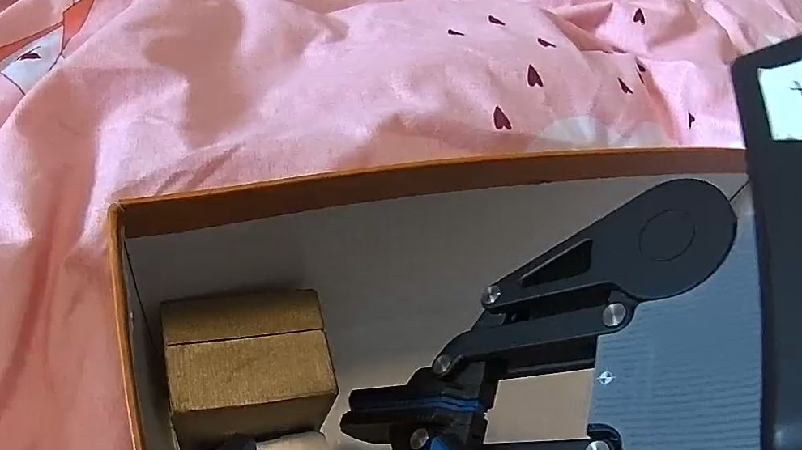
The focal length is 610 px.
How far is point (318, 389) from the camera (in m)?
0.21
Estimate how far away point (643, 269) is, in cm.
15.0
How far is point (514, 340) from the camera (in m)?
0.18
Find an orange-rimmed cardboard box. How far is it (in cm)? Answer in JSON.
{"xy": [397, 251], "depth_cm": 23.0}
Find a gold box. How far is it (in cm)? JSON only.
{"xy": [249, 364], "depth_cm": 21.1}
